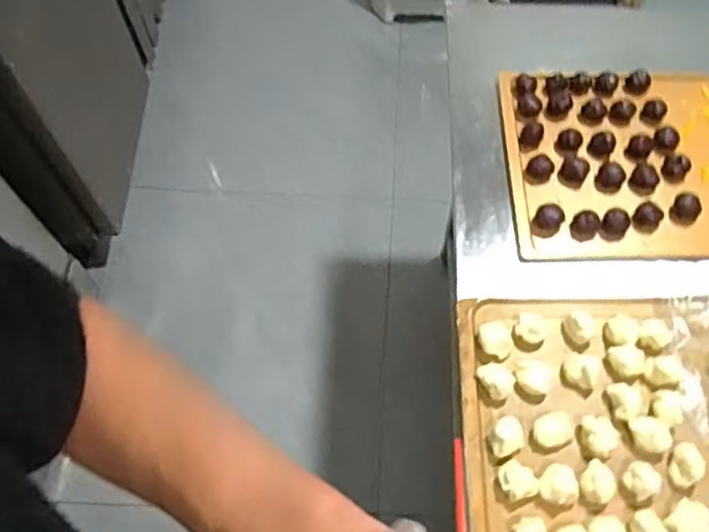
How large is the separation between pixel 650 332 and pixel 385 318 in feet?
3.091

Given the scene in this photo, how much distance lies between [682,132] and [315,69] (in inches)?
55.41

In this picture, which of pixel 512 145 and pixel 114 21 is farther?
pixel 114 21

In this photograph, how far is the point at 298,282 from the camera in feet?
5.449

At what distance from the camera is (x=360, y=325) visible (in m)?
1.651

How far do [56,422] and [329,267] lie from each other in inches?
51.74

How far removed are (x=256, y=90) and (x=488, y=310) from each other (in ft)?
4.870

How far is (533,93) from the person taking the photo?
90.7 cm

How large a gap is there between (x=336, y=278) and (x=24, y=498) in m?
1.380

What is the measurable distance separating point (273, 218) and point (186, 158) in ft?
1.325

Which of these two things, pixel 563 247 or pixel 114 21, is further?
pixel 114 21

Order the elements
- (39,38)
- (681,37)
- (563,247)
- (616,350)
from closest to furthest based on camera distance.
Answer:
(616,350) < (563,247) < (681,37) < (39,38)

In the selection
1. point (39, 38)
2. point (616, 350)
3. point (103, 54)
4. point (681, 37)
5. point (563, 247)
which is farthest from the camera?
point (103, 54)

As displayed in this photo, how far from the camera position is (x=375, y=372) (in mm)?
1623

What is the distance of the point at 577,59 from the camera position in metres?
0.948

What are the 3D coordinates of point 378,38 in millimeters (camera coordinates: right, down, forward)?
(75, -694, 1995)

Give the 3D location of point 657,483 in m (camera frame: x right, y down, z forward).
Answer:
(0.319, 0.229, 0.681)

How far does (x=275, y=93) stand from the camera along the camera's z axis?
2.064m

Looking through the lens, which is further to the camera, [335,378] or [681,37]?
[335,378]

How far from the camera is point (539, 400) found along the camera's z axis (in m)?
0.747

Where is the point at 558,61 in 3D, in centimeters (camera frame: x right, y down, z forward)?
(30.4, -30.5, 95.6)

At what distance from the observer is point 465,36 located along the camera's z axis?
988 millimetres

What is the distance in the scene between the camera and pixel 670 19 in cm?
94.6
